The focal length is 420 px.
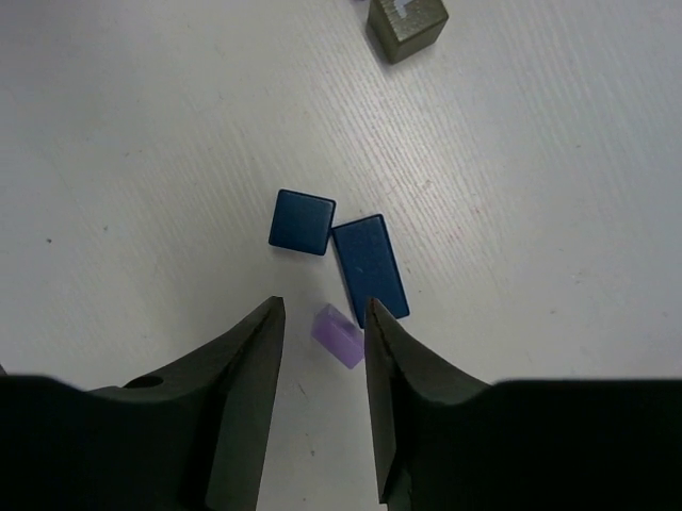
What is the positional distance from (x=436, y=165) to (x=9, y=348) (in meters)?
0.28

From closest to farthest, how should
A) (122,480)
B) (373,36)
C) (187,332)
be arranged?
1. (122,480)
2. (373,36)
3. (187,332)

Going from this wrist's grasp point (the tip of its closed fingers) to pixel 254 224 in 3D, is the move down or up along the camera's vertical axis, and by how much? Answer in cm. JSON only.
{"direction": "up", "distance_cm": 3.8}

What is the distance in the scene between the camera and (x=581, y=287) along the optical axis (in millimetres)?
247

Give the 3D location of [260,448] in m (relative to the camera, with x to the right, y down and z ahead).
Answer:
(-0.022, 0.051, 0.114)

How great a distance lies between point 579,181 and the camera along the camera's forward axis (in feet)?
0.79

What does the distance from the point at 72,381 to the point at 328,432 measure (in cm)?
16.1

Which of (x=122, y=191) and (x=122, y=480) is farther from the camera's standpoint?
(x=122, y=191)

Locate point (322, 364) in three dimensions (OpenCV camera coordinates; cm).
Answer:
(-1.1, 6.2, 25.3)

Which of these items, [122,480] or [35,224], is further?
[35,224]

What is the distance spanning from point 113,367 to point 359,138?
0.663ft

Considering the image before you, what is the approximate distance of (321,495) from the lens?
264 millimetres

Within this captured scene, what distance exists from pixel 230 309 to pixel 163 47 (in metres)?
0.15

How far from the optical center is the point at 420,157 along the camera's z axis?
0.24 meters

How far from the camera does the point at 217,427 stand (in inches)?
2.90

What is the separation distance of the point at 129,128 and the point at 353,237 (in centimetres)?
14.2

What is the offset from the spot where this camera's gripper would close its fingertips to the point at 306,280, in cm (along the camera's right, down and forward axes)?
(-1.4, -0.6, 9.7)

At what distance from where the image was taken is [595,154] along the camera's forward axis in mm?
237

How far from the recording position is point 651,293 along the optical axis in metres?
0.25

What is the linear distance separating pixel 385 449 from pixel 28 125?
265mm

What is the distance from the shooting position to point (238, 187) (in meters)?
0.24

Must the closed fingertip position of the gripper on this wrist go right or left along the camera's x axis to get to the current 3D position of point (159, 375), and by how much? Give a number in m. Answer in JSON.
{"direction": "left", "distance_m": 0.029}

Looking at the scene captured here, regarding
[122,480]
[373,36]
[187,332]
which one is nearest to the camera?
[122,480]

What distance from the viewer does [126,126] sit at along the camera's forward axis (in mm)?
235

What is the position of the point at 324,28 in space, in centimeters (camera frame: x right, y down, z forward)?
(-0.9, -12.9, 22.8)

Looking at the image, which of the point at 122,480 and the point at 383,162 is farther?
the point at 383,162

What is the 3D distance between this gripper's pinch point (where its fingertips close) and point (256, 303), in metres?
0.11
